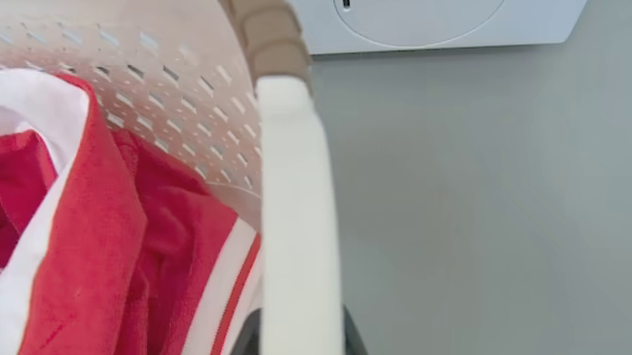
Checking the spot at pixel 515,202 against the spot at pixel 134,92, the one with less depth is the spot at pixel 134,92.
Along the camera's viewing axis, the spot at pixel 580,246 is 0.356 m out.
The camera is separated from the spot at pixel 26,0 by 0.177 m.
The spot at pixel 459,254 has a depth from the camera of 0.369 m.
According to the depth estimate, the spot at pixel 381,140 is 0.414 m from the camera.
